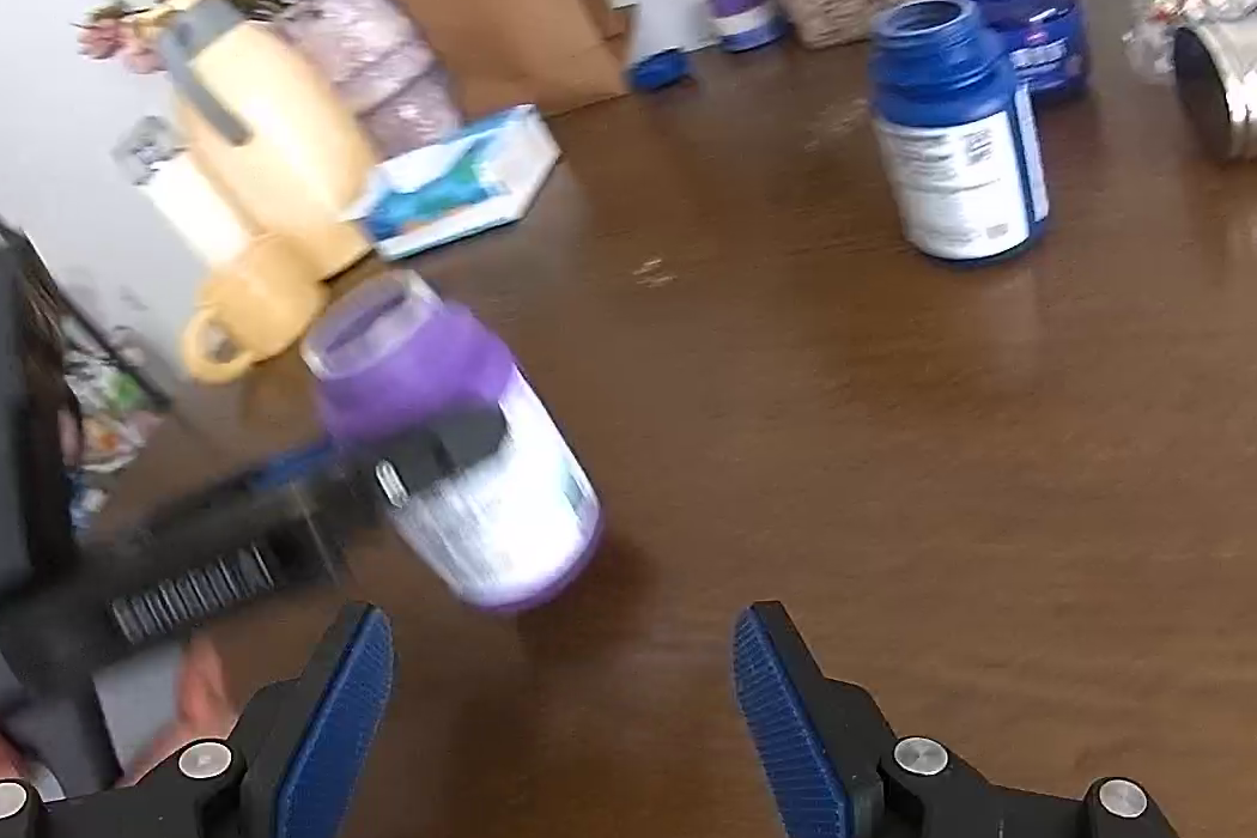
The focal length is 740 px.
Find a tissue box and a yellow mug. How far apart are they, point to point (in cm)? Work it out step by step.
Tissue box: pixel (438, 194), depth ≈ 50.6 cm
Yellow mug: pixel (259, 303), depth ≈ 56.5 cm
Difference across the image ≈ 17.4 cm
Depth difference = 56.5 − 50.6 = 5.9 cm
Straight-line distance = √(difference across the image² + depth difference²) = √(17.4² + 5.9²) = 18.4 cm
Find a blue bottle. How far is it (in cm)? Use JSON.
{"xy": [957, 135], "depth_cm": 21.9}
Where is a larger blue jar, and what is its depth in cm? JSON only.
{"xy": [1037, 16], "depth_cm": 26.4}
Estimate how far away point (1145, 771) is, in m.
0.119
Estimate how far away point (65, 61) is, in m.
0.989
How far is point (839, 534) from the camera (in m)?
0.216
